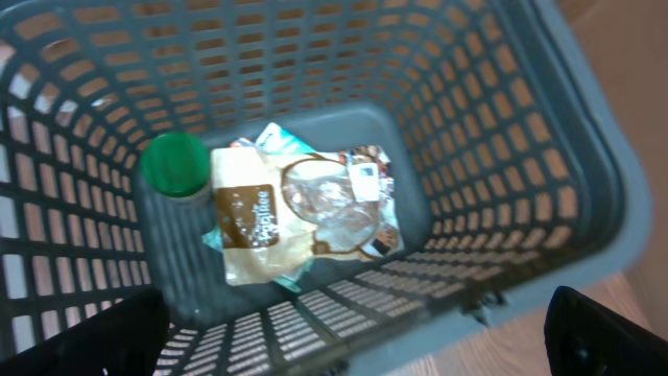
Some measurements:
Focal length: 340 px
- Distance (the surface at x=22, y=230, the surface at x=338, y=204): 28.6 cm
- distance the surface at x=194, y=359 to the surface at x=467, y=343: 37.4 cm
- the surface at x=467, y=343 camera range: 47.6 cm
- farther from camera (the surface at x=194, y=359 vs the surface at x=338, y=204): the surface at x=338, y=204
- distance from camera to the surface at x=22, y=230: 21.3 cm
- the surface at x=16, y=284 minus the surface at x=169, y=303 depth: -18.6 cm
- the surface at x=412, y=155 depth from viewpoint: 47.8 cm
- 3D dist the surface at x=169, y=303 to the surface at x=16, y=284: 20.0 cm
